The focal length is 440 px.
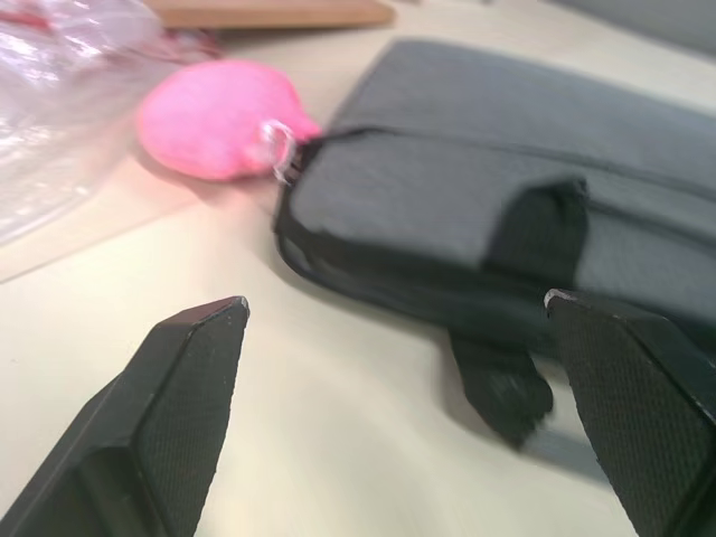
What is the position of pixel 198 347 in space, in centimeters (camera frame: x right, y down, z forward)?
(-2.7, 1.3, 7.3)

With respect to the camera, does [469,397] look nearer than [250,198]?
Yes

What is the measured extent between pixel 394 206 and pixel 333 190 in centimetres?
3.2

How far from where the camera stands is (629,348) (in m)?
0.072

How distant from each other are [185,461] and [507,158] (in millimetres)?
230

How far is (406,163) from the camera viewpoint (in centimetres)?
24.1

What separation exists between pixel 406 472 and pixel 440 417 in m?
0.028

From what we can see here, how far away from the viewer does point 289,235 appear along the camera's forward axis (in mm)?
204

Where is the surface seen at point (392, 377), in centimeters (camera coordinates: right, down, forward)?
(1.4, 4.8, 19.2)

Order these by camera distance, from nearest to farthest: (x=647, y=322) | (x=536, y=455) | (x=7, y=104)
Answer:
(x=647, y=322), (x=536, y=455), (x=7, y=104)

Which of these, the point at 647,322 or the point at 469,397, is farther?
the point at 469,397

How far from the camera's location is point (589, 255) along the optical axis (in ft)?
0.642

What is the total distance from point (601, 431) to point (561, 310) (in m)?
0.026

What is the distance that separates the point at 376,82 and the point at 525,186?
0.131 meters

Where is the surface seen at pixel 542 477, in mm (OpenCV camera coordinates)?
(70, 80, 165)

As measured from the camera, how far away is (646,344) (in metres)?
0.070

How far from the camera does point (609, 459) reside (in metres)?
0.076

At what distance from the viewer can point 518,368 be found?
0.192 m

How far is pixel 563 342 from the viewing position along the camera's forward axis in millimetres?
95

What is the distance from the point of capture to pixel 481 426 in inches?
7.10

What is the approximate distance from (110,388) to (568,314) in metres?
0.086

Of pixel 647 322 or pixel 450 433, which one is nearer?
pixel 647 322

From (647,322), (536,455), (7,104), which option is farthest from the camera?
(7,104)
